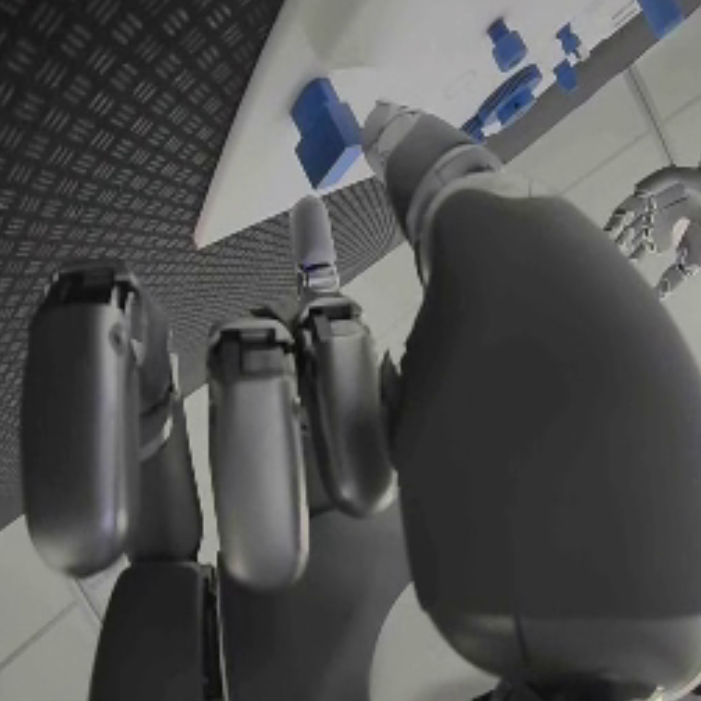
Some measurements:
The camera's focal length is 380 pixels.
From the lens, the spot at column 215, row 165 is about 130 millimetres away.
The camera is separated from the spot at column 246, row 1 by 73 millimetres.
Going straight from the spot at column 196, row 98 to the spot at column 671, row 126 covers 1625 millimetres.
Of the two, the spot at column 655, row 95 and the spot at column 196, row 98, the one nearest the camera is the spot at column 196, row 98.
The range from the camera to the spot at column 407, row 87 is 150 millimetres.
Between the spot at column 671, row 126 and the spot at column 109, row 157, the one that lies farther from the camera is the spot at column 671, row 126.
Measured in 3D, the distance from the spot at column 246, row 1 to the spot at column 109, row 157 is 51 millimetres.
